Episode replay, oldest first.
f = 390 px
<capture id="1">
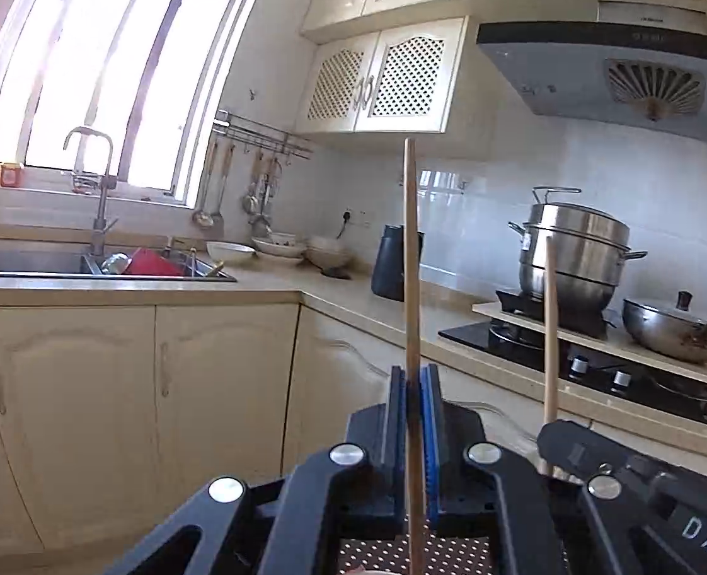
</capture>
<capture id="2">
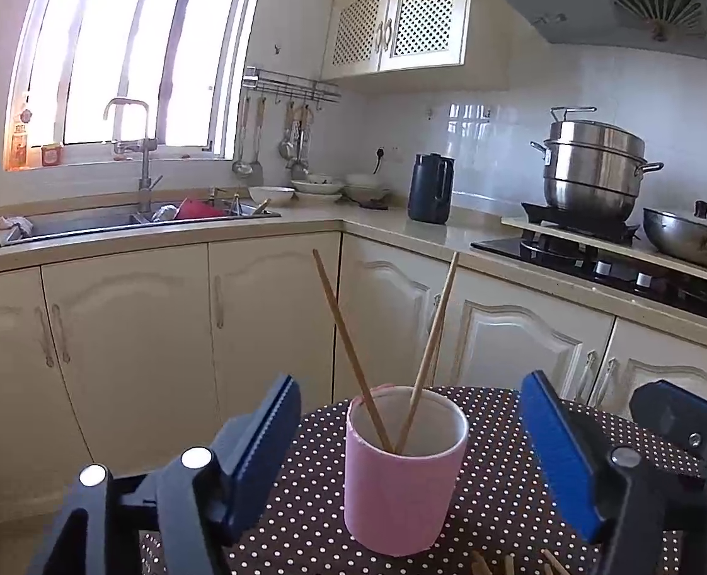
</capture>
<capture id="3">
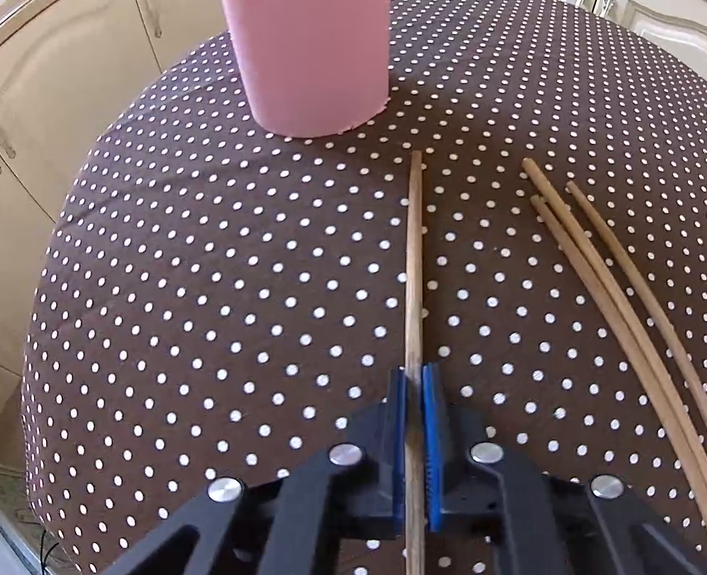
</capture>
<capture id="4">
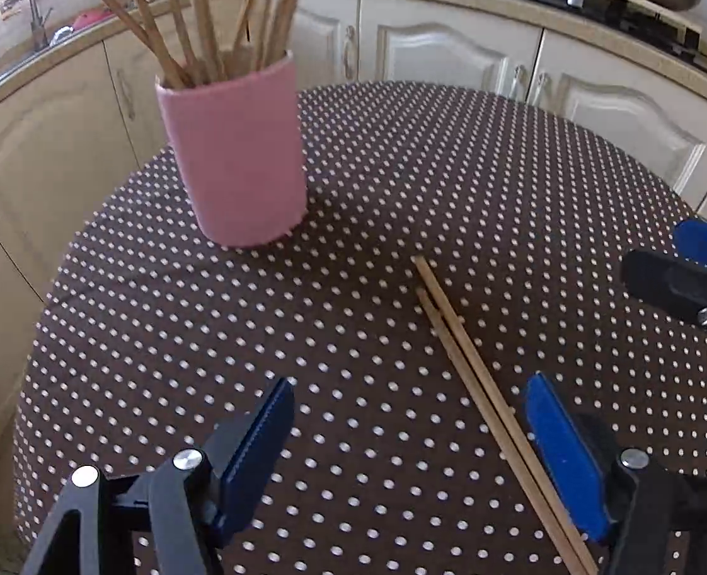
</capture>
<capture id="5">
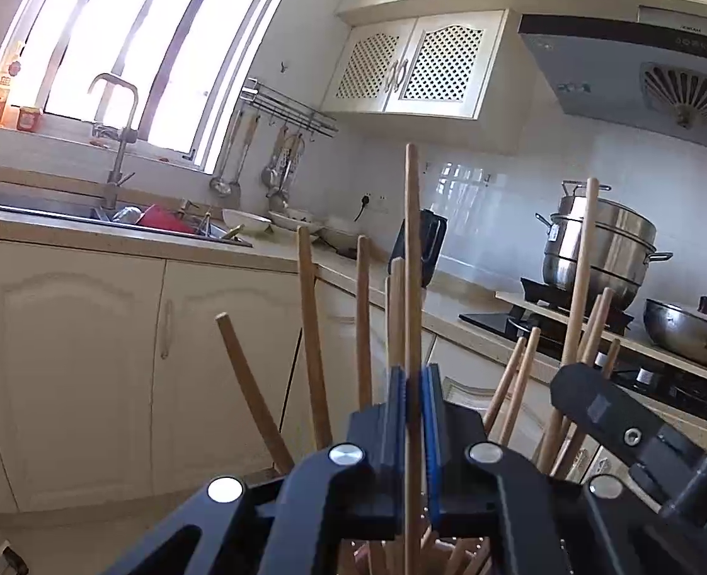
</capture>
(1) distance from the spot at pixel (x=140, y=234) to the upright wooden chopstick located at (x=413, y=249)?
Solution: The direct distance between the spot at pixel (x=140, y=234) and the upright wooden chopstick located at (x=413, y=249) works out to 735 mm.
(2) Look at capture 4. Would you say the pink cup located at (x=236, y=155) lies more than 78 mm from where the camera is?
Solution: Yes
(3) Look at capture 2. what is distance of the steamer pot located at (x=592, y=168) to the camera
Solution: The estimated depth of the steamer pot located at (x=592, y=168) from the camera is 773 mm.
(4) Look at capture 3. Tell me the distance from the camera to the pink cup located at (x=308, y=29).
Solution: The z-distance from the camera to the pink cup located at (x=308, y=29) is 122 mm.
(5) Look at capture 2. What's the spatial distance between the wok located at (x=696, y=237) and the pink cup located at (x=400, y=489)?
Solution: Straight-line distance, the wok located at (x=696, y=237) to the pink cup located at (x=400, y=489): 803 mm.
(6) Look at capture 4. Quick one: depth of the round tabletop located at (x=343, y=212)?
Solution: The distance from the camera to the round tabletop located at (x=343, y=212) is 262 mm.
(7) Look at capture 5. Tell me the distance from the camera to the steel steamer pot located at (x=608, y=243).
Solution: The depth of the steel steamer pot located at (x=608, y=243) is 736 mm.
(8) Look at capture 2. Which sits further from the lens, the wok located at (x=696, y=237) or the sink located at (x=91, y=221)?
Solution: Comparing how far the sink located at (x=91, y=221) and the wok located at (x=696, y=237) are from the camera, the farther is the sink.
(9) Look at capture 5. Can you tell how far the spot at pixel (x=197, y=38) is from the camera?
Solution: The distance from the camera to the spot at pixel (x=197, y=38) is 1138 mm.
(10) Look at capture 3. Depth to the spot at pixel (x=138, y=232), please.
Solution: The camera sees the spot at pixel (x=138, y=232) at a depth of 155 mm.
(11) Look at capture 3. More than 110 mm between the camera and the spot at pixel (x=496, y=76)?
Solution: Yes
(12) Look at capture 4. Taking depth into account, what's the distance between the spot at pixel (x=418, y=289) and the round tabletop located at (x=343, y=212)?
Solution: Taking depth into account, the spot at pixel (x=418, y=289) and the round tabletop located at (x=343, y=212) are 82 mm apart.
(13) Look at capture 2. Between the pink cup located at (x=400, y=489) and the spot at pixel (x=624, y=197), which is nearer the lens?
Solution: In the depth comparison of the spot at pixel (x=624, y=197) and the pink cup located at (x=400, y=489), the closer one is the pink cup located at (x=400, y=489).
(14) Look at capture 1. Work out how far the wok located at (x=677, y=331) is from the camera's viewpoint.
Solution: The distance between the lens and the wok located at (x=677, y=331) is 581 mm.
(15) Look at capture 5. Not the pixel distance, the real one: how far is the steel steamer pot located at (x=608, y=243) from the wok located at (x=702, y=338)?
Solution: The steel steamer pot located at (x=608, y=243) and the wok located at (x=702, y=338) sit about 311 mm from each other.
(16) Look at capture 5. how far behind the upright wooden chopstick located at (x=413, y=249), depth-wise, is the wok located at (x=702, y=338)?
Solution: Seen from the camera, the wok located at (x=702, y=338) lies further off than the upright wooden chopstick located at (x=413, y=249) by about 388 mm.
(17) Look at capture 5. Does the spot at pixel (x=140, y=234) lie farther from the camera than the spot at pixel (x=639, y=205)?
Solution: No
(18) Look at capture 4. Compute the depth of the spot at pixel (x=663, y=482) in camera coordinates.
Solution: The distance between the lens and the spot at pixel (x=663, y=482) is 53 mm.
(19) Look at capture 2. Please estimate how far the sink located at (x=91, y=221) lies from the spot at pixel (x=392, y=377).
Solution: As the crow flies, the sink located at (x=91, y=221) to the spot at pixel (x=392, y=377) is 1063 mm.
